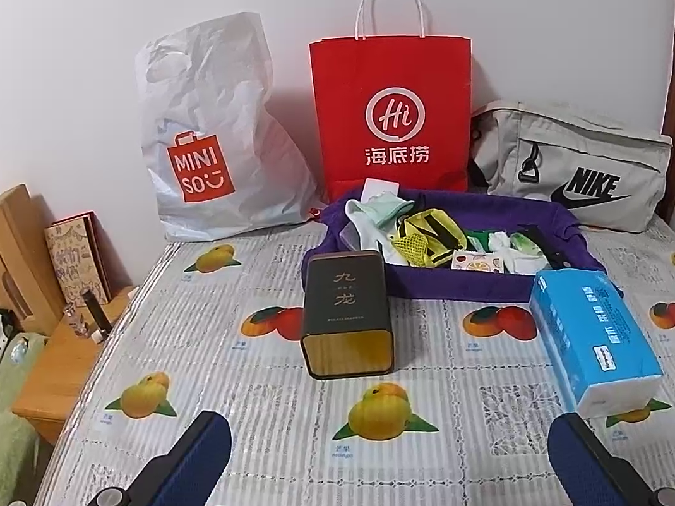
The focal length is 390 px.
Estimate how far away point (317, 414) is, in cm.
33.5
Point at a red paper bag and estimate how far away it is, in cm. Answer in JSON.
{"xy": [393, 114], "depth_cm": 51.4}
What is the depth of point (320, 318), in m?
0.34
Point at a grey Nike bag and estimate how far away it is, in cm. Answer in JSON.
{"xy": [579, 167], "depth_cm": 52.0}
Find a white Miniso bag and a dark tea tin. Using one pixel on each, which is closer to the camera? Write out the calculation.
White Miniso bag: at (213, 139), depth: about 43.0 cm
Dark tea tin: at (346, 313), depth: about 34.0 cm
Comparison: 34.0 < 43.0
Closer to the camera: dark tea tin
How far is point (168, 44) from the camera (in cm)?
33.5
